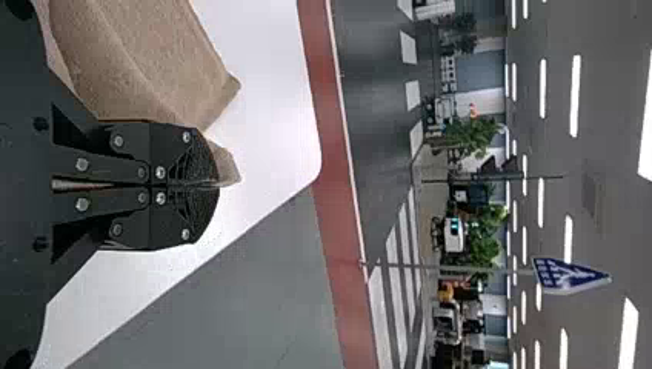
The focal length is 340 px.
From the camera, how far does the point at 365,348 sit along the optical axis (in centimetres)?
356.9

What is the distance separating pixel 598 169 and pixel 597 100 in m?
0.94

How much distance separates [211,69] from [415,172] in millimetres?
6667

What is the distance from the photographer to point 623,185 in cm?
383.4

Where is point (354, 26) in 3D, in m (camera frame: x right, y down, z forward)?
(0.254, -1.698, 3.613)

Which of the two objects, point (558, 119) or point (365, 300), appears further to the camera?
point (558, 119)

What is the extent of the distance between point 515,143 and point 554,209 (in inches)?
206.84

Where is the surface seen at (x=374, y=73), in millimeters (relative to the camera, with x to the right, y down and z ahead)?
(561, -1424, 4312)

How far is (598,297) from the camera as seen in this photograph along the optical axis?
469.4 cm

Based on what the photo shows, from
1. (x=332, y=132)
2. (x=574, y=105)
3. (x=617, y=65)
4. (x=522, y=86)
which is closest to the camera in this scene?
(x=332, y=132)

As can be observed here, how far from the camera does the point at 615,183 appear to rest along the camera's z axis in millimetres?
4016

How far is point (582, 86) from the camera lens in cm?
504.8

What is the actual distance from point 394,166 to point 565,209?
3570mm

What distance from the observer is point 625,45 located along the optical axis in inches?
145.16

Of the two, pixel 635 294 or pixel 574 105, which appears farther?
pixel 574 105

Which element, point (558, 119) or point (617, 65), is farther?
point (558, 119)

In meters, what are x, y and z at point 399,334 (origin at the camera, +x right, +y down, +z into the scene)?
(0.998, 2.222, 4.880)

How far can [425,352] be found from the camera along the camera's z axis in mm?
6961

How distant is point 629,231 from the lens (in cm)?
373.0

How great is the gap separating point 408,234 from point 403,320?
4.755 ft

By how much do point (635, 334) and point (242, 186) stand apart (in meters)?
5.00

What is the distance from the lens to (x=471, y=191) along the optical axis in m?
13.17

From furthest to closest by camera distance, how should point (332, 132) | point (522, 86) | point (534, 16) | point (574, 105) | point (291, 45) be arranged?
point (522, 86)
point (534, 16)
point (574, 105)
point (332, 132)
point (291, 45)
